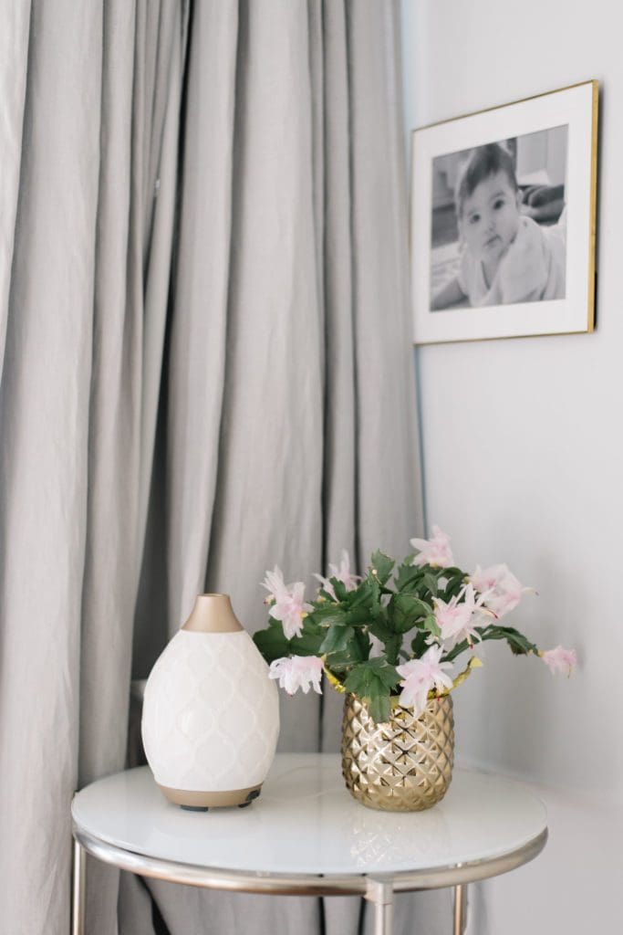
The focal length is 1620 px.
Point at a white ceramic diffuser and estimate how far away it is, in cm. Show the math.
Pixel: (210, 711)
Edge pixels: (208, 807), (212, 593)
Span in the image = √((212 − 208)² + (807 − 593)²) = 214 px
Actual span ≈ 20.7 cm
Depth = focal length × actual span / span in the image = 1620 × 20.7 / 214 = 156.7 cm
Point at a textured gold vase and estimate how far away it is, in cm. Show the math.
Pixel: (398, 755)
Edge pixels: (342, 760), (453, 751)
Span in the image = √((453 − 342)² + (760 − 751)²) = 111 px
Actual span ≈ 10.9 cm
Depth = focal length × actual span / span in the image = 1620 × 10.9 / 111 = 159.1 cm
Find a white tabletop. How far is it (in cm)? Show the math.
Pixel: (315, 824)
Edge pixels: (76, 821), (543, 828)
Span in the image = √((543 − 76)² + (828 − 821)²) = 467 px
Actual span ≈ 44.7 cm
Depth = focal length × actual span / span in the image = 1620 × 44.7 / 467 = 155.1 cm
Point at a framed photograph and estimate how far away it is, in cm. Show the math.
Pixel: (506, 220)
Edge pixels: (472, 340), (542, 94)
Span in the image = √((542 − 472)² + (340 − 94)²) = 256 px
Actual span ≈ 28.4 cm
Depth = focal length × actual span / span in the image = 1620 × 28.4 / 256 = 179.7 cm
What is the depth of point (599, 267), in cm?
171.6
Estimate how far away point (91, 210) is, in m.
1.643
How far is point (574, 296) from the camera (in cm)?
173.1
